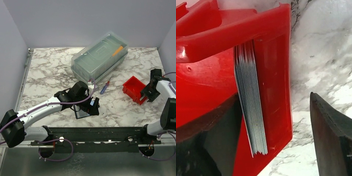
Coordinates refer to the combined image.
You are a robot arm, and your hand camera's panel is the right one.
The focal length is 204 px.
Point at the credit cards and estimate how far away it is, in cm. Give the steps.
Location: (250, 101)
Endpoints: (239, 100), (259, 97)
Size in pixels = sqrt((259 - 239)**2 + (100 - 97)**2) = 20 px
Actual size ~ 1.3 cm
Depth = focal length * actual size / size in pixels = 204 * 1.3 / 20 = 13.3 cm
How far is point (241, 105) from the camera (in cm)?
13.8
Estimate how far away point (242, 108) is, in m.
0.131
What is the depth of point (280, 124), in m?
0.155
